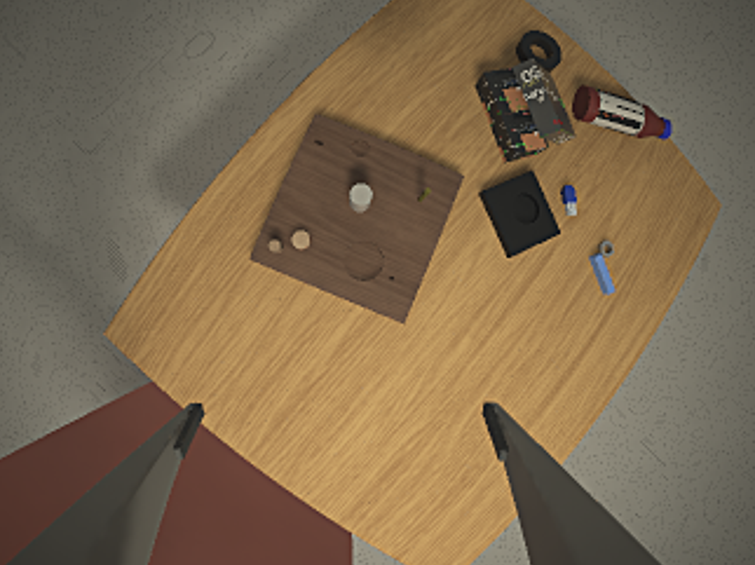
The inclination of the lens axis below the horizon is 86 deg.
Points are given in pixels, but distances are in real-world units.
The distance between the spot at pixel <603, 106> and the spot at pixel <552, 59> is 9.2 centimeters.
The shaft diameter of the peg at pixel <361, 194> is 2.2 centimeters.
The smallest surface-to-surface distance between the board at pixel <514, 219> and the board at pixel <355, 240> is 2.5 centimeters.
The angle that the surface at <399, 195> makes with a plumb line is 90 deg.
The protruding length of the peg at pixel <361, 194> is 4.0 centimeters.
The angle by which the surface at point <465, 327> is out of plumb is 90 deg.
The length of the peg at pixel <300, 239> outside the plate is 0.9 centimeters.
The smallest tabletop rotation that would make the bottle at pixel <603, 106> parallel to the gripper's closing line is 5 deg.
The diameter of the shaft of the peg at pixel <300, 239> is 1.9 centimeters.
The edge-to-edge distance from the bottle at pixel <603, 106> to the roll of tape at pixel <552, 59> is 4.0 centimeters.
